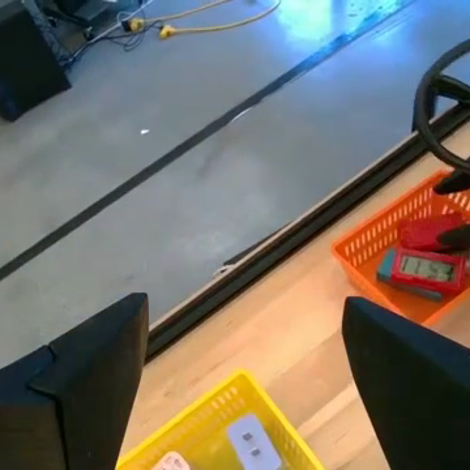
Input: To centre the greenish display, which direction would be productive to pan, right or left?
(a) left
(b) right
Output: b
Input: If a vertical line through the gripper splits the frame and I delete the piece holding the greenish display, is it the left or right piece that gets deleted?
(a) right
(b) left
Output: a
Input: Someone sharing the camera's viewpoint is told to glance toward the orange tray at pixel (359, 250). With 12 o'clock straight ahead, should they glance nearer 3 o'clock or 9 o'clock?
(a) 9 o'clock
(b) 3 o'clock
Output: b
